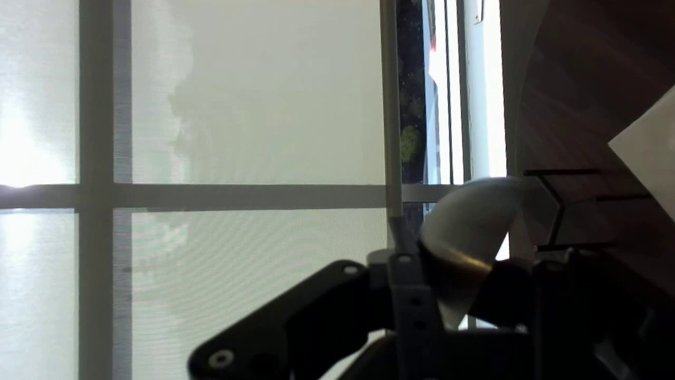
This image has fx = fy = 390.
Q1. What's the as-the-crow-flies distance from the spot at x=5, y=218 to the spot at x=659, y=54, in centimetres? Round it.
A1. Close to 104cm.

Q2. Estimate the camera's range to the spot at x=194, y=152. I need it in centimetres. Round it.
A2. About 81cm.

Q3. What's the distance from my viewpoint to the spot at x=107, y=183, in centimetres? Round it.
A3. Depth: 76cm.

Q4. Am I right that the spot at x=110, y=220 is closer to the camera than the spot at x=392, y=167, or not? (Y/N)
A4. Y

Q5. Need to know the nearer one: the spot at x=210, y=112 or the spot at x=659, y=54.
A5. That's the spot at x=659, y=54.

Q6. What is the distance between the camera and the spot at x=5, y=218, in centimetres? Round it.
A6. I'd estimate 71cm.

Q7. What is the direct line distance between the spot at x=210, y=112 and the spot at x=110, y=220, in centimetres? Round it.
A7. Best guess: 29cm.

